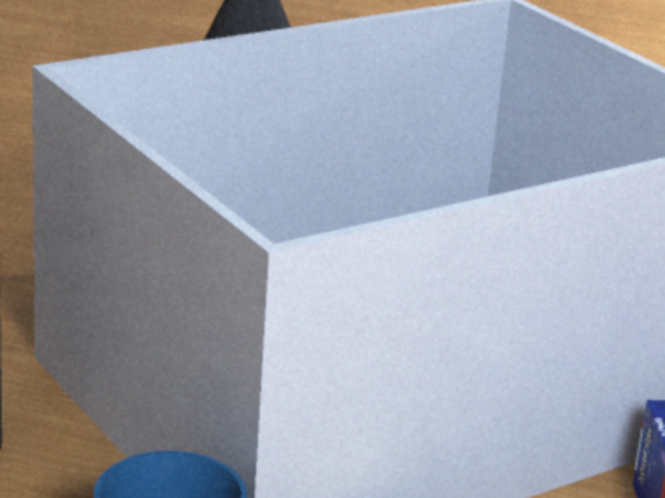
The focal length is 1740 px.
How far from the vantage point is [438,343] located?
3.315ft

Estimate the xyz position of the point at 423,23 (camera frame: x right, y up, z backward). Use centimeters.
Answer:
(6.8, 16.8, -129.0)

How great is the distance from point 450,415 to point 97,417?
25.2cm

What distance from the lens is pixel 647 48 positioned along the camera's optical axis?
191.8 cm

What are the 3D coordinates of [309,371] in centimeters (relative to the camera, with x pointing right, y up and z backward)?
(-1.3, -6.8, -96.3)

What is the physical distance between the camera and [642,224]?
1067mm

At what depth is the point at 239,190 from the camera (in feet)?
4.13

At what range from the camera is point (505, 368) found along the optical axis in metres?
1.05

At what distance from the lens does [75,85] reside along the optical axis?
114.7 cm

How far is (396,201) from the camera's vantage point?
1348mm

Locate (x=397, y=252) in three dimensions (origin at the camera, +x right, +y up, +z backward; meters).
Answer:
(0.036, -0.002, -0.962)

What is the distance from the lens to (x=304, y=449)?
0.99 meters

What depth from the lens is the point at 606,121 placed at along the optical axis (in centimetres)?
126.1

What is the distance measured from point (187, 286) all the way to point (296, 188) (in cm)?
29.9
